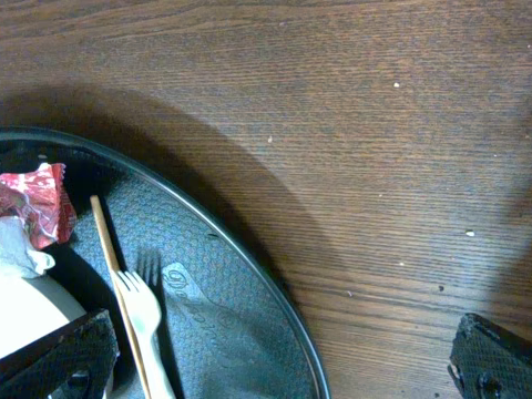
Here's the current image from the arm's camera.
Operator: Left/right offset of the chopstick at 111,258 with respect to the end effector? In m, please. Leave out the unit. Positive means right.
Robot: -0.118
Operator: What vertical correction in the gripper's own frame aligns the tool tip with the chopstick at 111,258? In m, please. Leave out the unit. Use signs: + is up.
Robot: -0.067
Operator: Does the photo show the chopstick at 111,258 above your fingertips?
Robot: yes
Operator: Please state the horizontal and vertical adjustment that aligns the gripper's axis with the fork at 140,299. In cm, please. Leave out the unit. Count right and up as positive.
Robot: (-10.1, -9.8)
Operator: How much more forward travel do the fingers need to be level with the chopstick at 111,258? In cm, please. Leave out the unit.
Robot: 13.1
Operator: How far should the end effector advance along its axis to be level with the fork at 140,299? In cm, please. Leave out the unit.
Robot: 12.6
